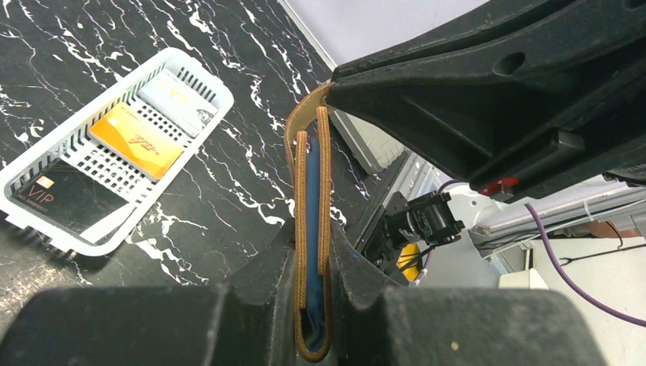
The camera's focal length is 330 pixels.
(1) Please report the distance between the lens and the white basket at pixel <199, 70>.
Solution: 44.0 cm
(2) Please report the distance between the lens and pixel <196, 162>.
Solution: 42.7 cm
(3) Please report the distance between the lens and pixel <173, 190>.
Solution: 39.3 cm
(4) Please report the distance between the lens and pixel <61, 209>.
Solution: 30.6 cm
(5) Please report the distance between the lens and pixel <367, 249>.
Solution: 56.8 cm
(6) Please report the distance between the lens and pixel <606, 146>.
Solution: 10.8 cm
